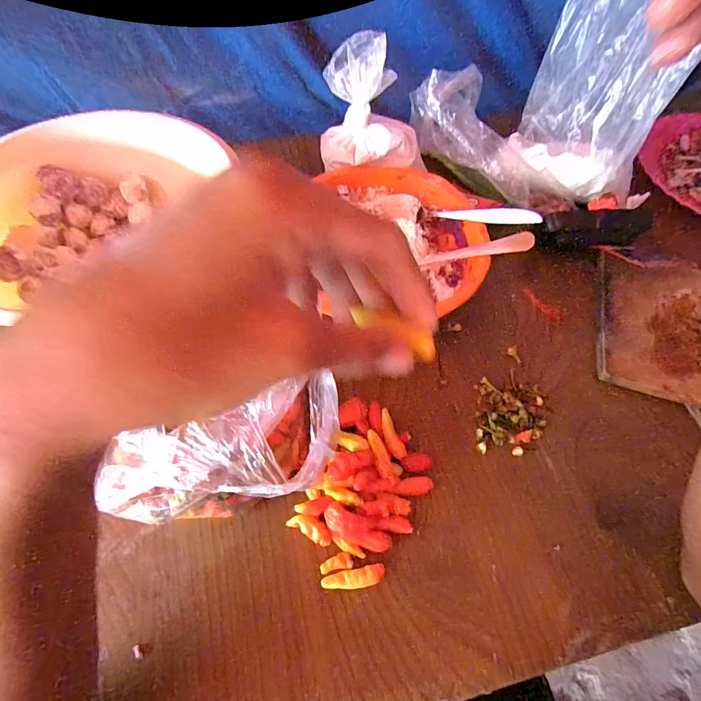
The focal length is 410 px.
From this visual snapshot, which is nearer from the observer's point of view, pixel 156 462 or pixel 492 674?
pixel 156 462

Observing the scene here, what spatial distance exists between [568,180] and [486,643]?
1.444ft

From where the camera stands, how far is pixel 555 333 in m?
0.402

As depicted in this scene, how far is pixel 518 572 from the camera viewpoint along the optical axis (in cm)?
30.0

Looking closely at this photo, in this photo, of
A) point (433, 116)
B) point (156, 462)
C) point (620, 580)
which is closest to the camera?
point (156, 462)

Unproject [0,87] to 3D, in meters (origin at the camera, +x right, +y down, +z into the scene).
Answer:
(-0.464, -0.349, 0.547)

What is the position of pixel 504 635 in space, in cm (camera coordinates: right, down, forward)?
(10.5, 19.3, 27.9)

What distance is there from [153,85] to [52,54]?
4.62 inches

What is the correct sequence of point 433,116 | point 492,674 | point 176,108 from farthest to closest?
point 176,108 > point 433,116 > point 492,674

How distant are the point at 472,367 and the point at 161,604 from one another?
304mm

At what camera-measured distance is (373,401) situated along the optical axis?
350 mm

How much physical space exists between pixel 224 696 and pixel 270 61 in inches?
29.15

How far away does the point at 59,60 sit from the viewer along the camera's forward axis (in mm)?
537

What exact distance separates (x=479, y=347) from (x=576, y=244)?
163 mm

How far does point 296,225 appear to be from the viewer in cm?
11.3

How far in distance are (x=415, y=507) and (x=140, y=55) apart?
25.82 inches

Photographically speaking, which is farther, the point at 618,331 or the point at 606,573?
the point at 618,331

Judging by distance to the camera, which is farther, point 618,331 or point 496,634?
point 618,331

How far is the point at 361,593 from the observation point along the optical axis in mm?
288

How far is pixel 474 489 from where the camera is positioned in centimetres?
32.7

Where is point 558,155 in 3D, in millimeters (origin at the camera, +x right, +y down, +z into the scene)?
(223, -209, 441)

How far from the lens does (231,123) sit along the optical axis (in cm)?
64.1

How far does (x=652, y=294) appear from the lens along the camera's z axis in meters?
0.418
